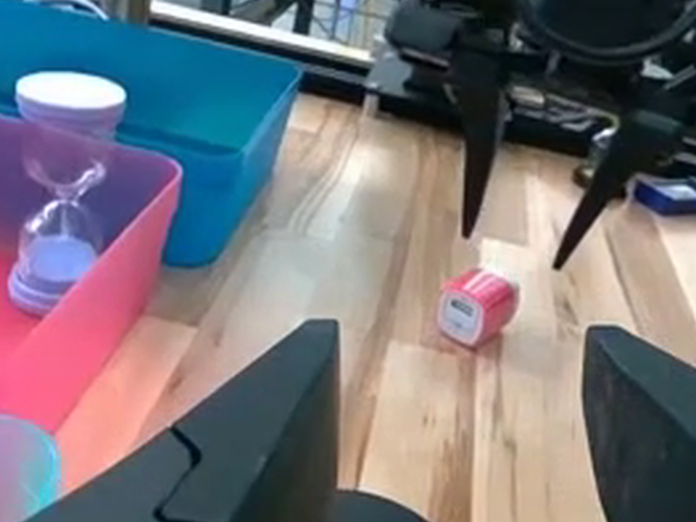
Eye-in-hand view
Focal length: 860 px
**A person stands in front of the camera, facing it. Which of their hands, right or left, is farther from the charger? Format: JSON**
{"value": "right"}

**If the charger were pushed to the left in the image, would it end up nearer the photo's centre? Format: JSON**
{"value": "yes"}

